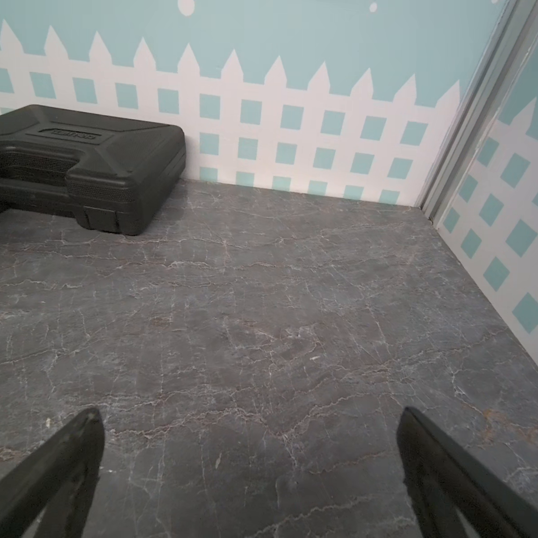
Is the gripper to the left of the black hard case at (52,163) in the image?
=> No.
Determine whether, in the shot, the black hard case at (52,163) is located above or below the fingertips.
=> Above.
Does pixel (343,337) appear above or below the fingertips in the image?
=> Above.
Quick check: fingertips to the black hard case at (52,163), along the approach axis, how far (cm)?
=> Approx. 27.1 cm.
